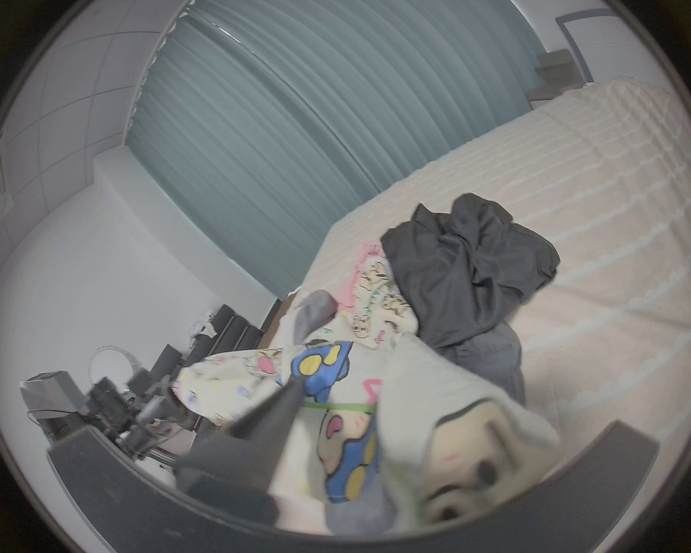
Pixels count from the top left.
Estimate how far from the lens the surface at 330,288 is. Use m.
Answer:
The camera is 0.601m from the surface at 330,288.
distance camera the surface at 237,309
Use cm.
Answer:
I'd estimate 184.1cm.
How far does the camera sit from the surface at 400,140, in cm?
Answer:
The depth is 105.5cm.
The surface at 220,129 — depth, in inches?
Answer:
Roughly 43.7in from the viewpoint.
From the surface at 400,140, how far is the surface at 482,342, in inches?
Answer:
Looks like 52.2in.
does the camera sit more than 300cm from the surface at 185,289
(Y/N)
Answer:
N
